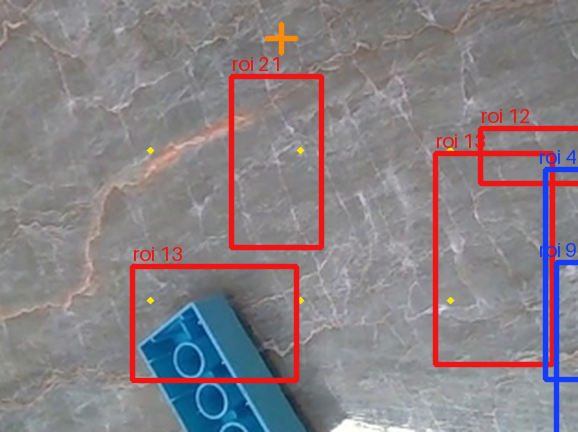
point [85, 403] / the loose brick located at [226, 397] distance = 4 inches
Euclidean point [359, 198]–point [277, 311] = 2 inches
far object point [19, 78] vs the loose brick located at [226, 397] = point [19, 78]
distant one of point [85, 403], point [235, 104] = point [85, 403]
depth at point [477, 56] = 9 inches
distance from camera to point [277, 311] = 10 inches
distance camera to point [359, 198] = 10 inches
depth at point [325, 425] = 10 inches
